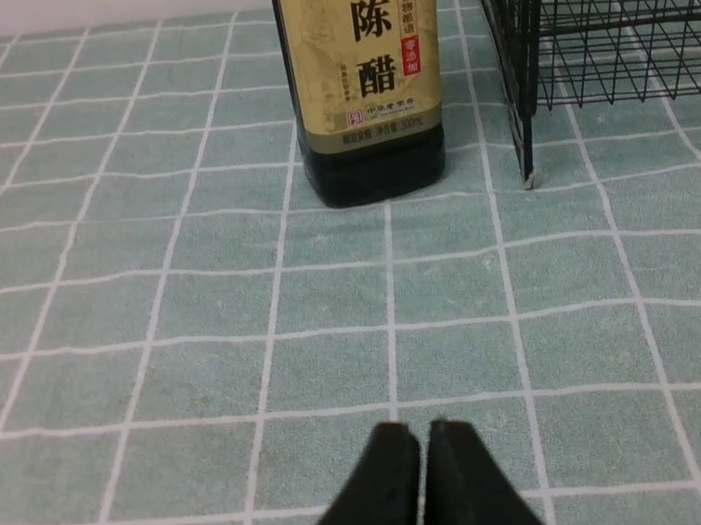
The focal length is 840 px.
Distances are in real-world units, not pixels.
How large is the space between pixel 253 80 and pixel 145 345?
217 millimetres

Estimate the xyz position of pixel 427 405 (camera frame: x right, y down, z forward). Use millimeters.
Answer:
(28, 52, 299)

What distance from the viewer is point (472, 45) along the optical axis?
50.6cm

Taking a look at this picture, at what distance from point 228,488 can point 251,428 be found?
0.99 inches

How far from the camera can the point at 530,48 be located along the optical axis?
1.121ft

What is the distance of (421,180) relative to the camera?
1.302 feet

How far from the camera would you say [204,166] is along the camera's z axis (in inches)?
17.13

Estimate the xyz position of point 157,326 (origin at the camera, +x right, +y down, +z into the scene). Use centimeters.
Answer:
(-7.8, 2.6, 34.7)

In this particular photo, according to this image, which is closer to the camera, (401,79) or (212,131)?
(401,79)

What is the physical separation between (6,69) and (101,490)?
348 millimetres

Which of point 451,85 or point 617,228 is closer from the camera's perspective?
point 617,228

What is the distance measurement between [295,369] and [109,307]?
0.09 meters

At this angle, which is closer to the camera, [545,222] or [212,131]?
[545,222]

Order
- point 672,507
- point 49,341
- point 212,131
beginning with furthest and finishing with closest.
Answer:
point 212,131 → point 49,341 → point 672,507

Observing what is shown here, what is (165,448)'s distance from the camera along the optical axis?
0.978ft

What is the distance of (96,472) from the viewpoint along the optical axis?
0.964 ft

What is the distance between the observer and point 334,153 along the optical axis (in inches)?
14.65

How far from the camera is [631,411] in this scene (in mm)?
286

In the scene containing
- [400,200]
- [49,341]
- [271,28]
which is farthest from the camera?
[271,28]

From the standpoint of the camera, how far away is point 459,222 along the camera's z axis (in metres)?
0.38

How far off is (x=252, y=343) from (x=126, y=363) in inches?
1.91

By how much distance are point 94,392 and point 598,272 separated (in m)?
0.20

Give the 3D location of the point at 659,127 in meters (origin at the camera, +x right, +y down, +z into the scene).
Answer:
(0.157, -0.069, 0.419)
